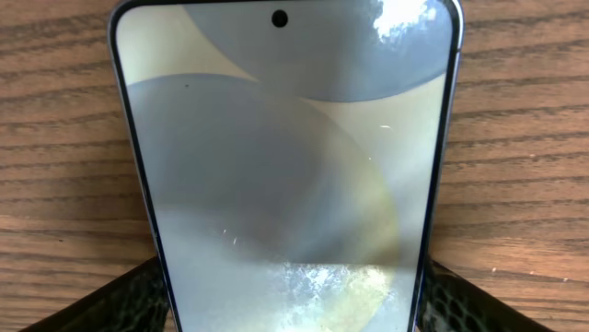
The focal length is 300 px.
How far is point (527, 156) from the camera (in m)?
0.081
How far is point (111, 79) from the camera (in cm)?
7.5
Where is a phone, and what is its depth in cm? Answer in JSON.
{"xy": [287, 93], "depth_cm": 6.5}
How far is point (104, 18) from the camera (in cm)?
6.9
